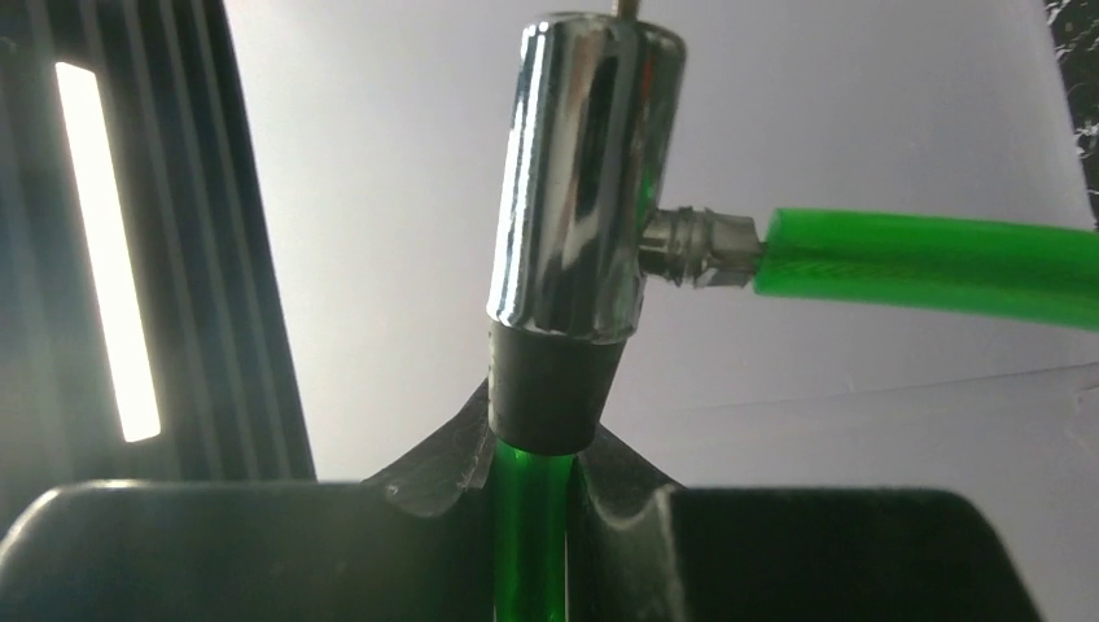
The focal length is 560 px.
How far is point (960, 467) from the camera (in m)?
0.590
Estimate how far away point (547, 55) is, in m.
0.070
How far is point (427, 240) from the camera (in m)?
0.722
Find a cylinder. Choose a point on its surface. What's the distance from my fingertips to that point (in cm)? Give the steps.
Where the fingertips would meet: at (530, 383), depth ≈ 14.9 cm
Cylinder: at (600, 68), depth ≈ 7.0 cm
Forward = object depth - fingertip depth = 7.0 - 14.9 = -7.9 cm
Right of the fingertips ≈ 1.0 cm
Down from the fingertips ≈ -4.9 cm
Distance = sqrt(forward^2 + right^2 + down^2) = sqrt((-7.9)^2 + 1.0^2 + (-4.9)^2) = 9.3 cm
